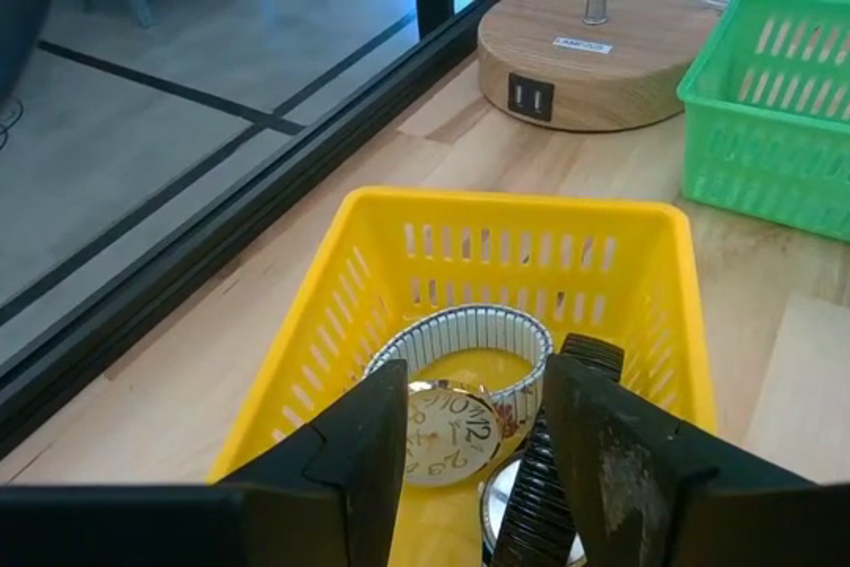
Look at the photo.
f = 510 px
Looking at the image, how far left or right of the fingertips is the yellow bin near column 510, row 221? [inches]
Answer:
0.6 inches to the right
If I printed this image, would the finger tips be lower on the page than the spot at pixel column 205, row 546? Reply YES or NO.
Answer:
NO
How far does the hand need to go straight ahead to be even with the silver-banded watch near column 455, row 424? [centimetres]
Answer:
3.2 centimetres
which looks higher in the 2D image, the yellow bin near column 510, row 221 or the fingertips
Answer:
the yellow bin near column 510, row 221
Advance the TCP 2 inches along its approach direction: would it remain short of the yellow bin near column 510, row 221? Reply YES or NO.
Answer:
YES
